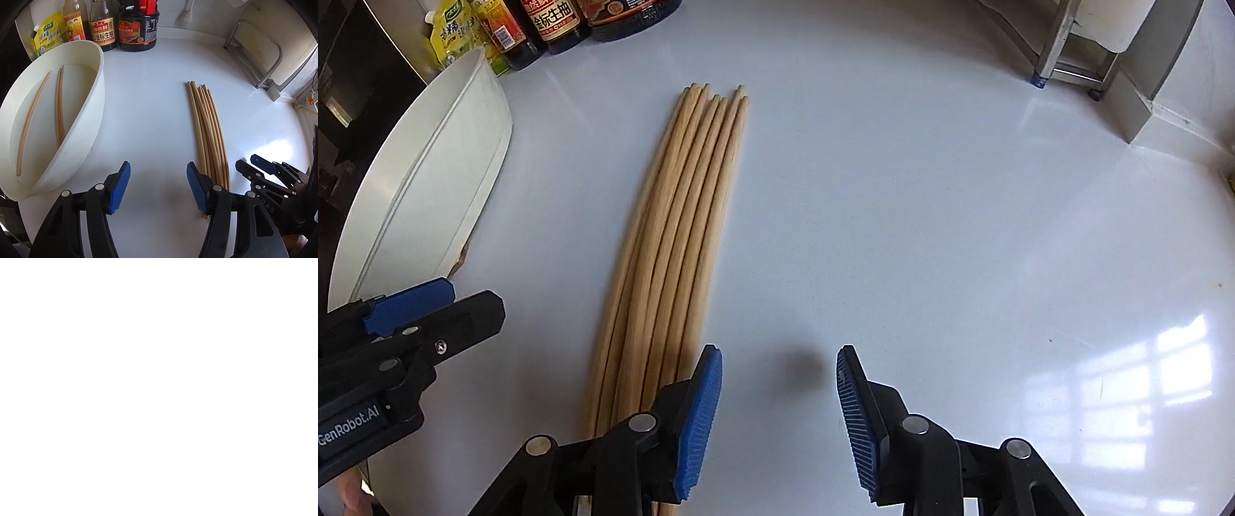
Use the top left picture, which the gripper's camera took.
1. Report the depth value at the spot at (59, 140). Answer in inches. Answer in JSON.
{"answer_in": 5.0}
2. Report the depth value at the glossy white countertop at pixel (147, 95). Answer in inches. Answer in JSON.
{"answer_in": 7.9}
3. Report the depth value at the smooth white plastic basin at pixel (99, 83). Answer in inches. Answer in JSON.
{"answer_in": 4.3}
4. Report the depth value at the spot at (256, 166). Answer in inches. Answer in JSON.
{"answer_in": 6.6}
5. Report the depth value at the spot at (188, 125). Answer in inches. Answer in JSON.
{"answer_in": 7.4}
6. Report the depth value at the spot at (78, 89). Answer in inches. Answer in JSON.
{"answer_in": 6.4}
